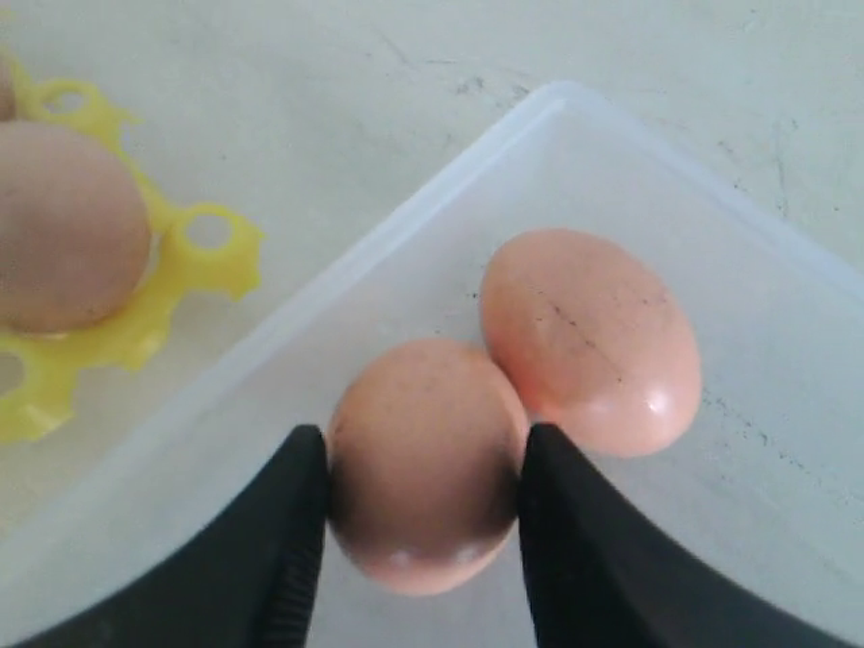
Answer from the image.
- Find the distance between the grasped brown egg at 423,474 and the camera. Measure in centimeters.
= 10.3
